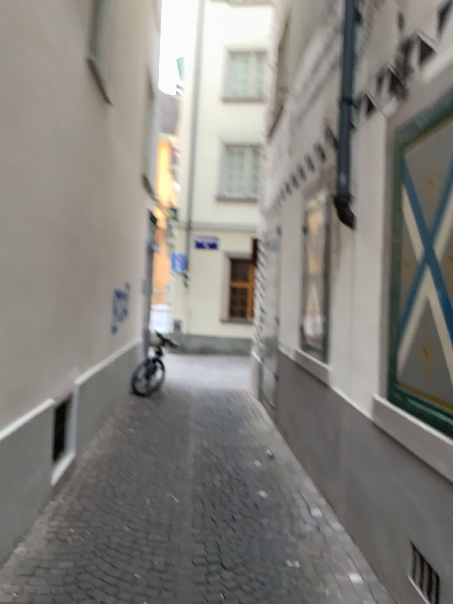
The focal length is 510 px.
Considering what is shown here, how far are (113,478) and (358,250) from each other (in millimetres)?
2664

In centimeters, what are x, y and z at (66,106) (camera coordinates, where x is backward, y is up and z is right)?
(-370, 141, -117)

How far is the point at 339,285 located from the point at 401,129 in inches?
56.7

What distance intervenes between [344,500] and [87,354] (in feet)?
8.78

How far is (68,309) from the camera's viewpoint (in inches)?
160

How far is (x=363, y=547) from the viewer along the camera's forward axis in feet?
10.2

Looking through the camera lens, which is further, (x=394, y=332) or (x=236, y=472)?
(x=236, y=472)

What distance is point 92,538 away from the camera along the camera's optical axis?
10.4ft

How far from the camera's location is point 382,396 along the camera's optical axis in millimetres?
2939

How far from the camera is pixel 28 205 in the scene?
296 centimetres

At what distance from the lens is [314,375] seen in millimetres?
4535

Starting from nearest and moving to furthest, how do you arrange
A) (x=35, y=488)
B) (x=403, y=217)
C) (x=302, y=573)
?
(x=403, y=217), (x=302, y=573), (x=35, y=488)

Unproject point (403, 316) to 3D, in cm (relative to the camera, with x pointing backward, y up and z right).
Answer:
(-264, -8, 91)

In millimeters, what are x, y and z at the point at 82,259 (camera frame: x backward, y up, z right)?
(-4535, 362, -1289)

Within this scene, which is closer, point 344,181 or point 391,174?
point 391,174

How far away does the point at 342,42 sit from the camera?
3609 millimetres

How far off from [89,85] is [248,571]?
161 inches

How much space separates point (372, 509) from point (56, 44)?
11.7 ft

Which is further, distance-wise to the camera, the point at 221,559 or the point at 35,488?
the point at 35,488

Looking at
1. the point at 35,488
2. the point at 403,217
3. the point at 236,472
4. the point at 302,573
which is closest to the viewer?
the point at 403,217

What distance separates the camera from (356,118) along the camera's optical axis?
3.44 m

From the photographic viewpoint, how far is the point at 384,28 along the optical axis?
117 inches

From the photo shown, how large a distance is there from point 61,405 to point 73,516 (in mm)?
900
